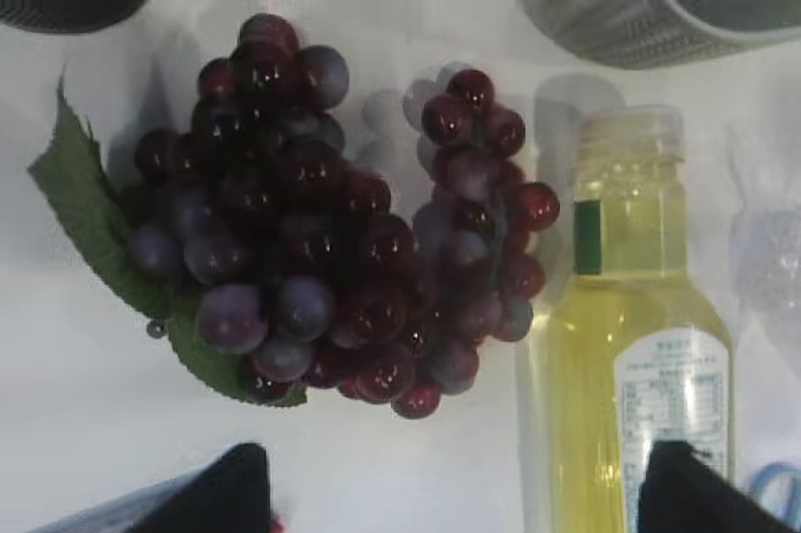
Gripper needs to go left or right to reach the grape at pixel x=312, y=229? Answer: left
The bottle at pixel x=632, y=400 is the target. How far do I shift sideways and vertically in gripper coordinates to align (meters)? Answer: right 0.061 m, then down 0.039 m
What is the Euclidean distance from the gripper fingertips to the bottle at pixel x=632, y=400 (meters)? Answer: 0.127 m
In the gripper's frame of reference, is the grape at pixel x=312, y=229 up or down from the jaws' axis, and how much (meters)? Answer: up 0.027 m
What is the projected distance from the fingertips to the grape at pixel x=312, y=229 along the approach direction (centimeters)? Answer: 7.7 cm
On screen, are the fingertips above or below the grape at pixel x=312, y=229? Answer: below
